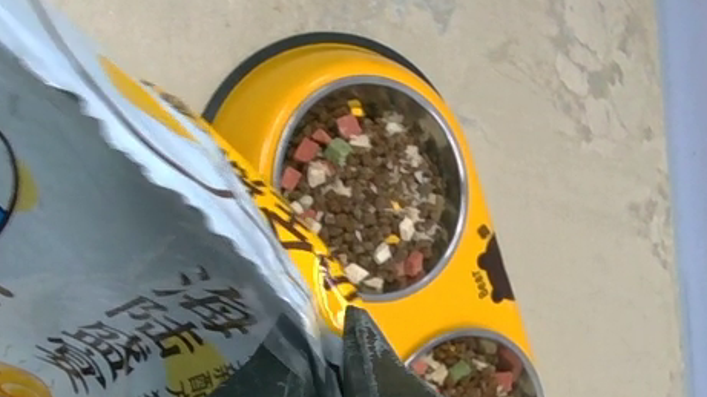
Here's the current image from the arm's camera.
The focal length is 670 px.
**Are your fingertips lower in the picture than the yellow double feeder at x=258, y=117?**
Yes.

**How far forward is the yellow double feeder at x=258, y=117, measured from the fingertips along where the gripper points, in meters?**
Roughly 0.237 meters ahead of the tips.

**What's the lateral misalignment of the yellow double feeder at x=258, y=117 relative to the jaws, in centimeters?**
That's 4.4 centimeters left.

